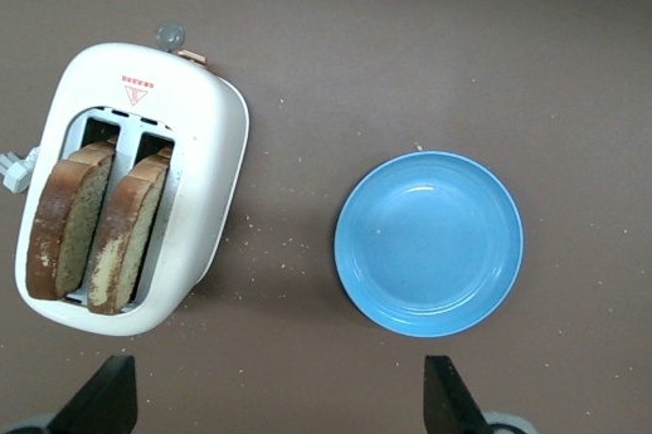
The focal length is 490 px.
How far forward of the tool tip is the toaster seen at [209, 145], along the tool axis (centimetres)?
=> 20.5 cm.
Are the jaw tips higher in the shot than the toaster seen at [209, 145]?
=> No.
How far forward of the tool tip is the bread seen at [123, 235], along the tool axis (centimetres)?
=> 13.8 cm.
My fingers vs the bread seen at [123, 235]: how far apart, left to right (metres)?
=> Left by 0.106 m.
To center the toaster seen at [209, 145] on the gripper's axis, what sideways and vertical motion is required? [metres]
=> Left by 0.067 m; up by 0.072 m.
